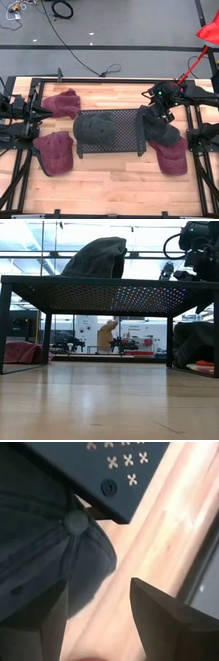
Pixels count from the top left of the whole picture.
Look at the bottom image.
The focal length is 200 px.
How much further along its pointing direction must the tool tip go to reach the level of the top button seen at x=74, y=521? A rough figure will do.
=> 0.04 meters.
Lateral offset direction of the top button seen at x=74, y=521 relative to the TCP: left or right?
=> Left.
